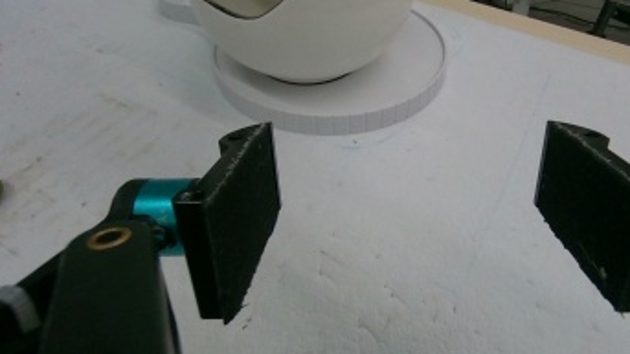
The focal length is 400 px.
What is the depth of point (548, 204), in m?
0.108
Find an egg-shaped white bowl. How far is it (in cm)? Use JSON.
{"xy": [324, 32], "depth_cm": 20.3}
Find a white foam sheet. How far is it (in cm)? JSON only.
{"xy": [421, 292], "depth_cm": 17.9}
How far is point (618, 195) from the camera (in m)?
0.080
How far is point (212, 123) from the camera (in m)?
0.246
